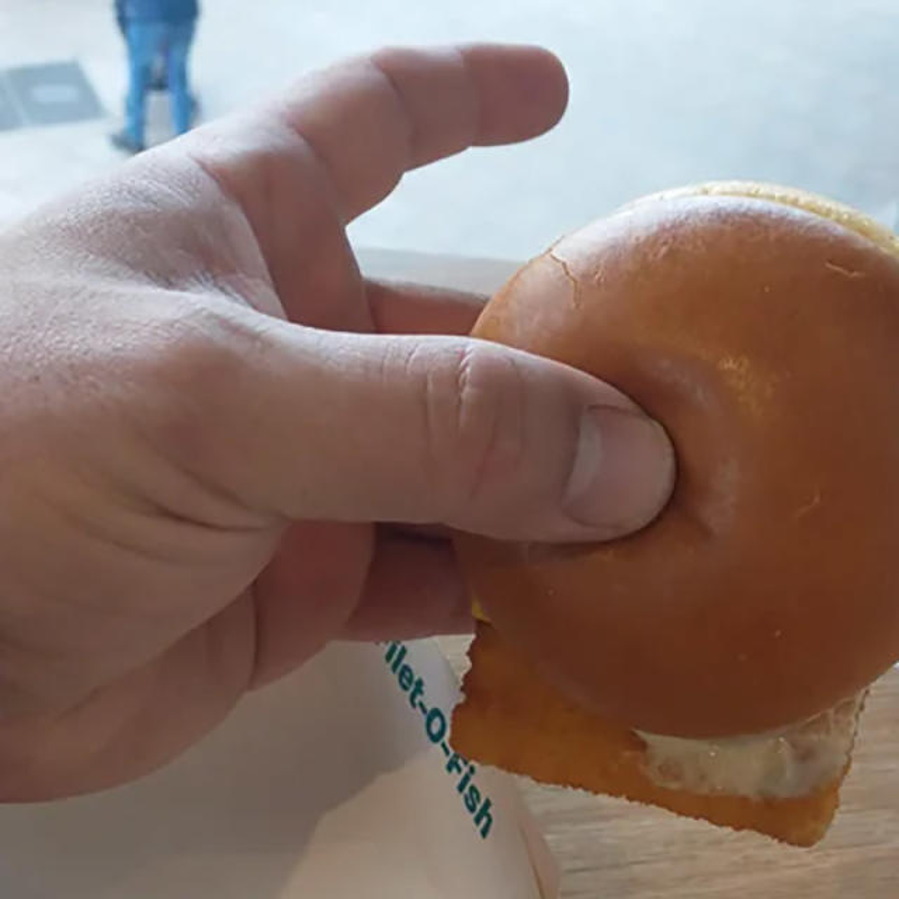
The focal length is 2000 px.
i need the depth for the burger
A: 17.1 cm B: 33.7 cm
B

